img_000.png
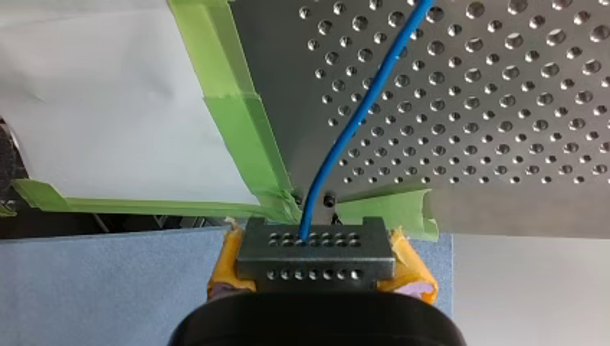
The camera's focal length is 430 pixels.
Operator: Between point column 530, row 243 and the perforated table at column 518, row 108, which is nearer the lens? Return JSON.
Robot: {"answer": "perforated table at column 518, row 108"}
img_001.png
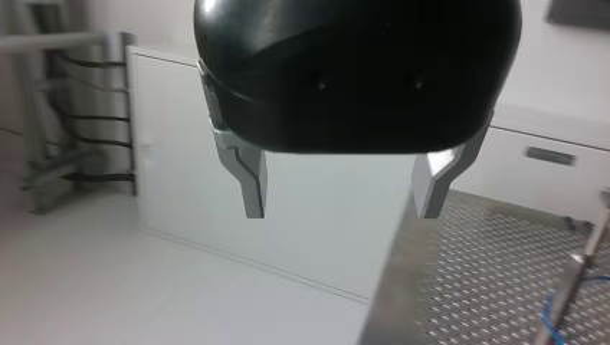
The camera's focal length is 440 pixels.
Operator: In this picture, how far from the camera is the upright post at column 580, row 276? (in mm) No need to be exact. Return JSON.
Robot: {"answer_mm": 289}
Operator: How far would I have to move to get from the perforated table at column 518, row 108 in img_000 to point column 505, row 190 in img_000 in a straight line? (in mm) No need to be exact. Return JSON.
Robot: {"answer_mm": 78}
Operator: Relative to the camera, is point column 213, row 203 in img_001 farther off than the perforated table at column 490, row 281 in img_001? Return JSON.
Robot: {"answer": true}
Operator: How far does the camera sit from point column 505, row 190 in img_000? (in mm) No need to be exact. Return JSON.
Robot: {"answer_mm": 322}
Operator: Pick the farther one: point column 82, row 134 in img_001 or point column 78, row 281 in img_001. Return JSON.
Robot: {"answer": "point column 82, row 134 in img_001"}
